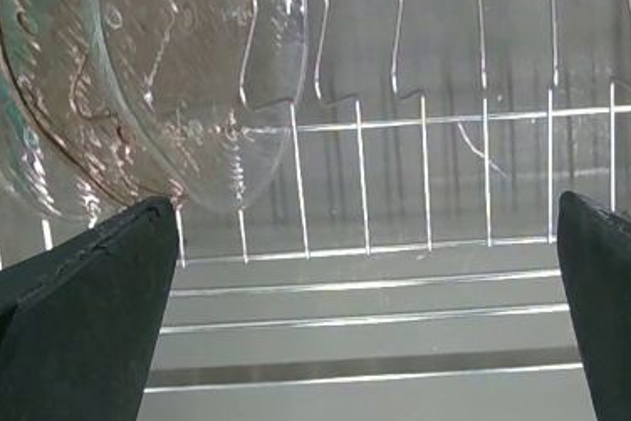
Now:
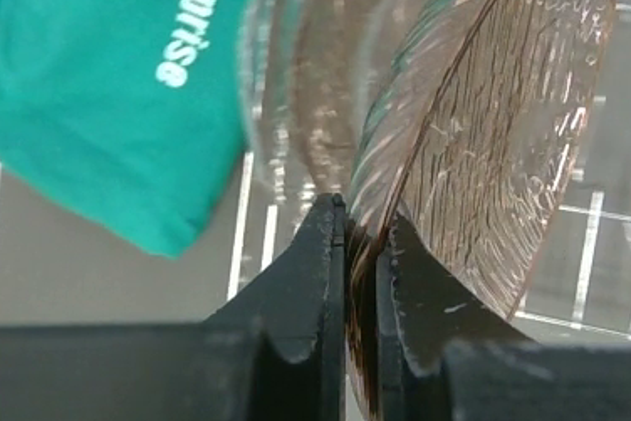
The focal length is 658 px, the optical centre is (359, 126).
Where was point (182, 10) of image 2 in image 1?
out of view
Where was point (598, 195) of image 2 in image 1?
[420, 101]
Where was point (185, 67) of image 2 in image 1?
out of view
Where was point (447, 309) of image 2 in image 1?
on the gripper
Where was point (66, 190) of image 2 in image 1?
out of view
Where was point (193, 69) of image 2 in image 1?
out of view
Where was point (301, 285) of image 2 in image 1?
on the gripper
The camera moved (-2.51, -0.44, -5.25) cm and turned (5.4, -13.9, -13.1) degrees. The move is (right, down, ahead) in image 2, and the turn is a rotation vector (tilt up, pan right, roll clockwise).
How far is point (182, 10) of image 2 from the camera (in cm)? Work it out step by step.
In image 1: out of view, so can't triangulate
Depth by eye ≈ 40.0 cm
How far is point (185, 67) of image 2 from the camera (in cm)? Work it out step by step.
In image 1: out of view, so can't triangulate
Depth by eye ≈ 40.3 cm
